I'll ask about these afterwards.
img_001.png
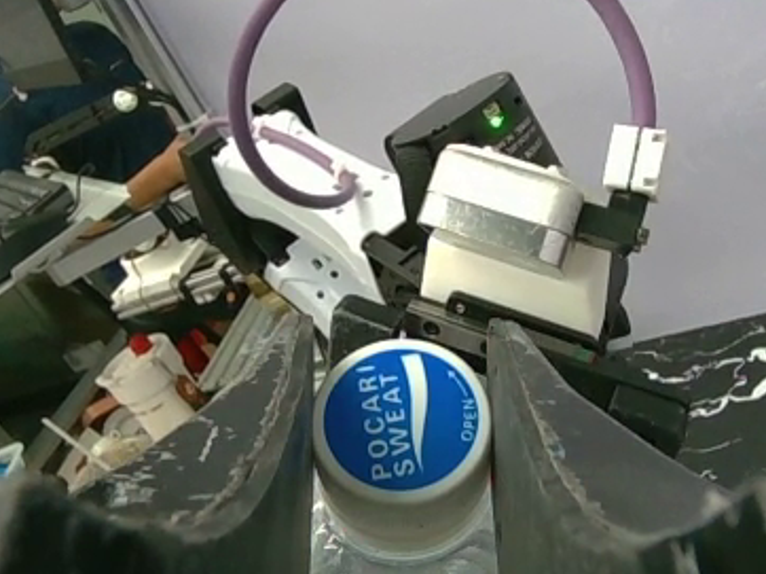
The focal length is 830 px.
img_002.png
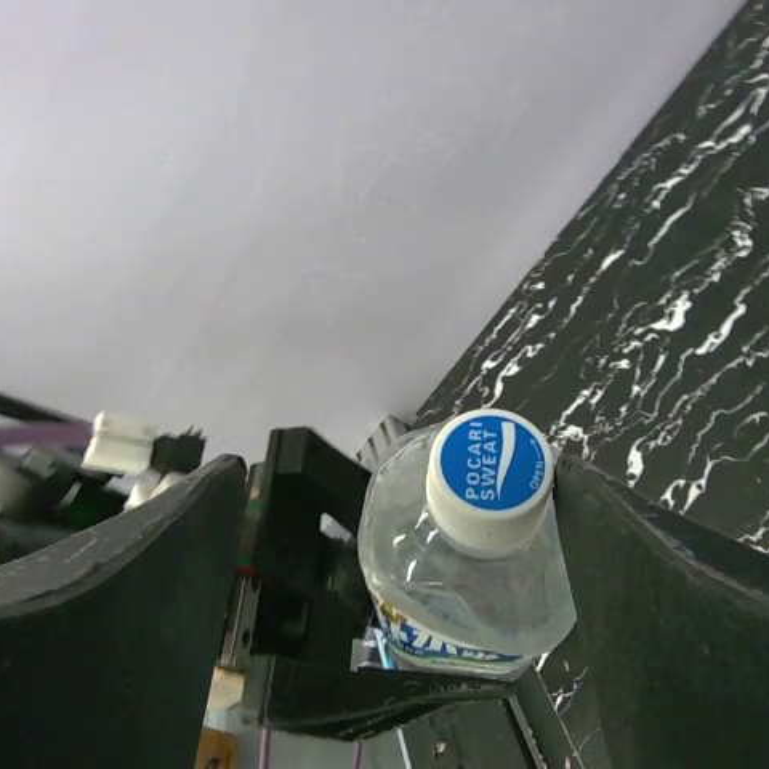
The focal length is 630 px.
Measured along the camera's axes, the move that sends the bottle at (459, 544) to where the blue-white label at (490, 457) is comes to 0.7 centimeters to the right, 2.3 centimeters up and 1.1 centimeters back.
